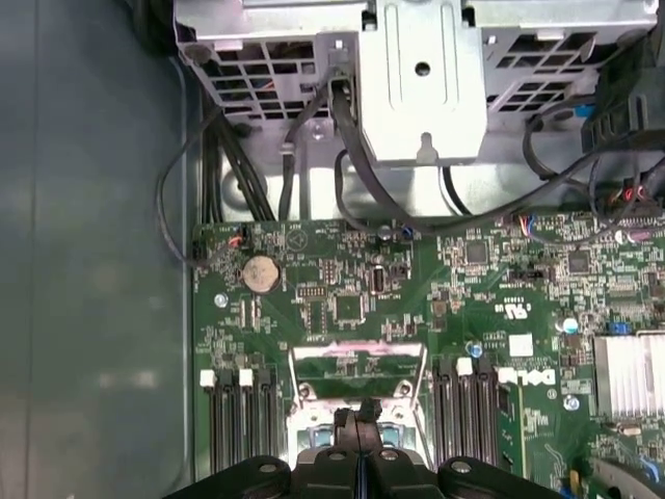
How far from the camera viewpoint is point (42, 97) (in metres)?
0.124

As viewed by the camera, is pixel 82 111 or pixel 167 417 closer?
pixel 82 111

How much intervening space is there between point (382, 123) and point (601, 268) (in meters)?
0.167

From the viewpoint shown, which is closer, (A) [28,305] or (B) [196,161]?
(A) [28,305]

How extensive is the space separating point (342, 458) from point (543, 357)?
17.3 centimetres

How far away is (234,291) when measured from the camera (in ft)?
0.780

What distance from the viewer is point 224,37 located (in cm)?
16.6

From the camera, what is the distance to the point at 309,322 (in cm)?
23.6

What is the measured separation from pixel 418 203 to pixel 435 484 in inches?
7.20

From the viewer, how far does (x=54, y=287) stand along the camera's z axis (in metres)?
0.126

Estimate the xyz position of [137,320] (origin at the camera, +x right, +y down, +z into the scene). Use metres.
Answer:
(-0.084, 0.028, 0.178)

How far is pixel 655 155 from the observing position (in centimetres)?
22.8

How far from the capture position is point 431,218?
24.1cm

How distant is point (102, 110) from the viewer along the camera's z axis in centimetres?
15.7

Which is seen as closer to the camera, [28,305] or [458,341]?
[28,305]

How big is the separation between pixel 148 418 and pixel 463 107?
0.188m

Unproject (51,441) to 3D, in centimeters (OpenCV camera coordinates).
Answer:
(-8.4, 5.6, 12.2)

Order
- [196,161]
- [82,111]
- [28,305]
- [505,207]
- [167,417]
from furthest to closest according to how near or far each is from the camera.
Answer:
[196,161]
[505,207]
[167,417]
[82,111]
[28,305]

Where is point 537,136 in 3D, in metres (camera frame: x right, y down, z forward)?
(0.130, -0.074, 0.257)

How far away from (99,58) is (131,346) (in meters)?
0.115

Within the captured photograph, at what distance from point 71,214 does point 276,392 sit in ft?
0.473

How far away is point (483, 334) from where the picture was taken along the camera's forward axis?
0.769ft

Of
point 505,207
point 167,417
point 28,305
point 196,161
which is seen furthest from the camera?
point 196,161
